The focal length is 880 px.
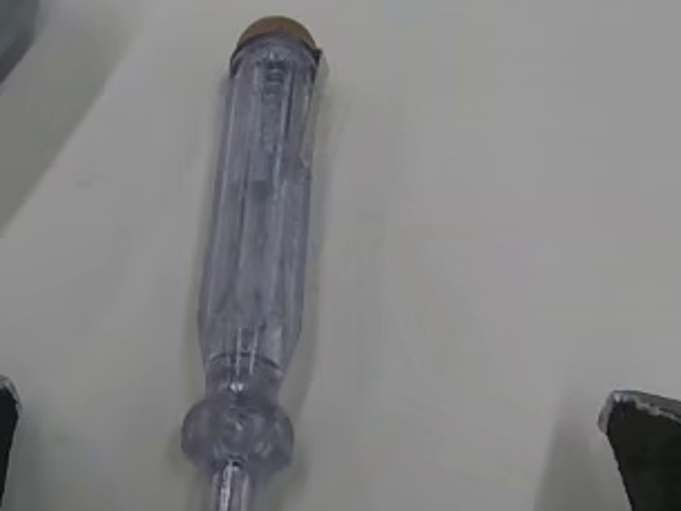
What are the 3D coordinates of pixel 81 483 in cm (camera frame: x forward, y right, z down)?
(9.8, -3.1, 2.7)

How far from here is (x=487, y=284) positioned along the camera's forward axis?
12.6 centimetres

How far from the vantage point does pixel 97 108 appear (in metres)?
0.13

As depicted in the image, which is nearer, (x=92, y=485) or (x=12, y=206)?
(x=92, y=485)

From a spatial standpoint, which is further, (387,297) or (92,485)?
(387,297)

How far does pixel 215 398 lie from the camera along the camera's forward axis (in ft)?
0.33

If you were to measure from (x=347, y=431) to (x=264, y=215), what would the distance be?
31 millimetres

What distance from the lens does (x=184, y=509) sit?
0.10 metres

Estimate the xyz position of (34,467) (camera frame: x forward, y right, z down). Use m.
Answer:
(0.098, -0.036, 0.025)

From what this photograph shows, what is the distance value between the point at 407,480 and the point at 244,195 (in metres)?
0.04

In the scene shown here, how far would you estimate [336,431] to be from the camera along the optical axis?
0.354ft

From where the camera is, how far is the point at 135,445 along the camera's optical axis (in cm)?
10.2

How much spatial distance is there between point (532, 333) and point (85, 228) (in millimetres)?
64

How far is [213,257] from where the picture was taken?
11.5cm

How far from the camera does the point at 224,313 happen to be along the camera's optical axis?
109 mm

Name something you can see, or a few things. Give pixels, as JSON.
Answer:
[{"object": "clear screwdriver", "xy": [262, 235]}]

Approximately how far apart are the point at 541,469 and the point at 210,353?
0.144 ft
